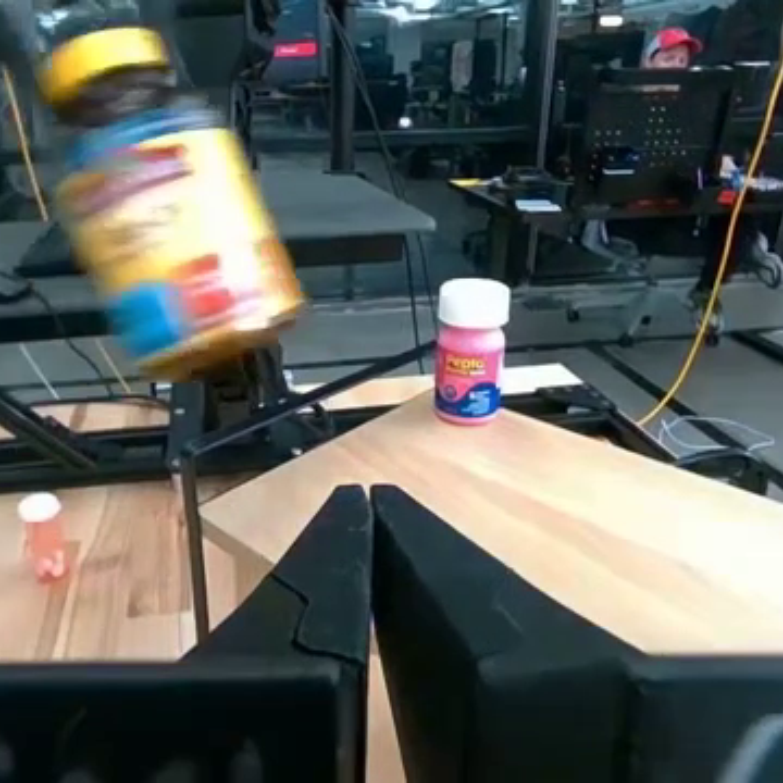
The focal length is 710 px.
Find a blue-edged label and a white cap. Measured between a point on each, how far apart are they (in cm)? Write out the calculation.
Blue-edged label: pixel (477, 403), depth ≈ 40.4 cm
White cap: pixel (477, 296), depth ≈ 39.1 cm
Difference across the image ≈ 5.9 cm
Depth difference = 40.4 - 39.1 = 1.3 cm
Total distance = sqrt(difference across the image^2 + depth difference^2) = sqrt(5.9^2 + 1.3^2) = 6.0 cm
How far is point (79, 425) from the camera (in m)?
0.744
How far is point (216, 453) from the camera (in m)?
0.637
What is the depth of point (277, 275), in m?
0.266
